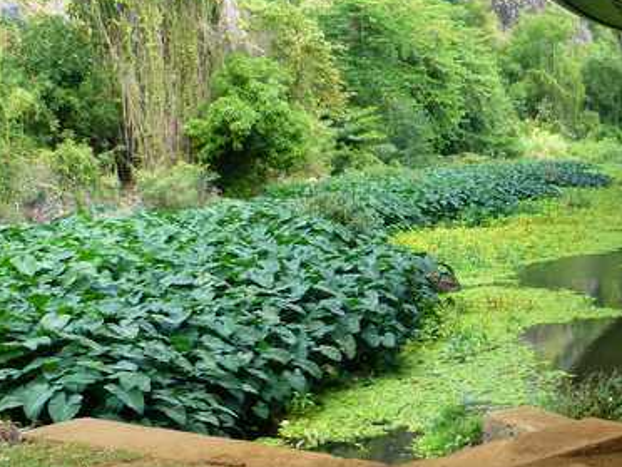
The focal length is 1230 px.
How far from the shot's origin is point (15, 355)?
854cm

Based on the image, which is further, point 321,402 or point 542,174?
point 542,174

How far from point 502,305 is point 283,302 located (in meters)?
4.61

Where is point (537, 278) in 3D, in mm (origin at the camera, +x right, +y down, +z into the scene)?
(3181, 640, 17081)

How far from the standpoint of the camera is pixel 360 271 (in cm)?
1274

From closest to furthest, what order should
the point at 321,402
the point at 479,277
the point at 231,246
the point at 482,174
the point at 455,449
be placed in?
1. the point at 455,449
2. the point at 321,402
3. the point at 231,246
4. the point at 479,277
5. the point at 482,174

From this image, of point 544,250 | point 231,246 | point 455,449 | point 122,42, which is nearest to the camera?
point 455,449

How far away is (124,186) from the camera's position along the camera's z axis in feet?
87.2

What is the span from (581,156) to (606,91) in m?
15.2

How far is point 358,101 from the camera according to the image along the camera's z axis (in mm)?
40700

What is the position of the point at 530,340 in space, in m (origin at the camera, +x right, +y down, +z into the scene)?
(2.22, 1.09, 12.28)

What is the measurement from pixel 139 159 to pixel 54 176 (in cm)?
452

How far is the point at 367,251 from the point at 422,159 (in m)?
25.7

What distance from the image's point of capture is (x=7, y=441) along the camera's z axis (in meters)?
6.83

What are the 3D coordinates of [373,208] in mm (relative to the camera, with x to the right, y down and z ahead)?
(1222, -485, 23884)

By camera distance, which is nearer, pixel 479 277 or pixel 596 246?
pixel 479 277

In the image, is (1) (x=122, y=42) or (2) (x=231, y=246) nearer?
(2) (x=231, y=246)

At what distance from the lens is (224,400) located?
8851mm

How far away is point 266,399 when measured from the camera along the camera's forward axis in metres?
9.22

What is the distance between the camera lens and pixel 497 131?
164 feet

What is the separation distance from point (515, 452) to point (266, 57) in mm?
23895

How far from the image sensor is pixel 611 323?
13191 mm

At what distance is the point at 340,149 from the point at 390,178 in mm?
4891
